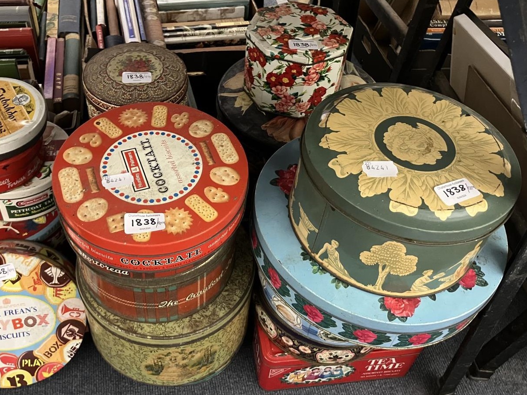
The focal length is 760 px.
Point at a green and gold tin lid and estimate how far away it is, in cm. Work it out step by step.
Location: (411, 163)
Edge pixels: (306, 129), (517, 198)
Apparent span = √((517 - 306)² + (198 - 129)²) = 222 px
Real span ≈ 23.5 cm
Depth = focal length · real span / apparent span = 760 · 23.5 / 222 = 80.5 cm
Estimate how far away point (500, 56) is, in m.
1.01
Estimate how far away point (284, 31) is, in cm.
101.4
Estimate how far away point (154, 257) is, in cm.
80.9
